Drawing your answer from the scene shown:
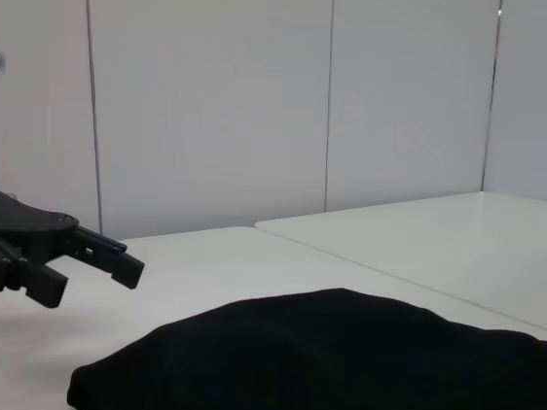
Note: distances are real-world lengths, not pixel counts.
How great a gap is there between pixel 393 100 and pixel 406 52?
87mm

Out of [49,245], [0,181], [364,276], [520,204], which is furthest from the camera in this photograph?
[520,204]

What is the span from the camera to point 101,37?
0.80 m

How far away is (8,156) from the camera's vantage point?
765 millimetres

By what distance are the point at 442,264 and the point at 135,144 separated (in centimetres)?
45.3

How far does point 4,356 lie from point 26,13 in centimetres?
47.7

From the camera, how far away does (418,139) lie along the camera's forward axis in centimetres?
112.0

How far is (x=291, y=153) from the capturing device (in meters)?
0.98

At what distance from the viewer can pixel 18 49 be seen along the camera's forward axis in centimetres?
75.4

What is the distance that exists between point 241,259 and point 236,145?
270 mm

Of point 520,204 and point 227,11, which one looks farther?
point 520,204

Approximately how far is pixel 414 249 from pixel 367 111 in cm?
35.6

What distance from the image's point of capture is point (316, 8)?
95.7cm

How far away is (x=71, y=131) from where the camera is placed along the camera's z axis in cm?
80.2

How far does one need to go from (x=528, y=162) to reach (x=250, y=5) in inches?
24.47

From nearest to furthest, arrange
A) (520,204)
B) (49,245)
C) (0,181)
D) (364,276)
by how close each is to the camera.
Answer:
(49,245) < (364,276) < (0,181) < (520,204)

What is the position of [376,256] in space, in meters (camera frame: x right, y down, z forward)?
(0.129, 0.065, 0.734)

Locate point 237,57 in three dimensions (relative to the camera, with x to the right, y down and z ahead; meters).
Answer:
(-0.055, -0.224, 0.905)

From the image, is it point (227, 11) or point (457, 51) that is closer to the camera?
point (227, 11)

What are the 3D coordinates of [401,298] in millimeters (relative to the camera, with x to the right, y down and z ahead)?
(125, 92, 574)

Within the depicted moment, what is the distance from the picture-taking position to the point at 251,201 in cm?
96.0

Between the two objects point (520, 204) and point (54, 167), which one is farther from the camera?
point (520, 204)

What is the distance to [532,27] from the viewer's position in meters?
1.10
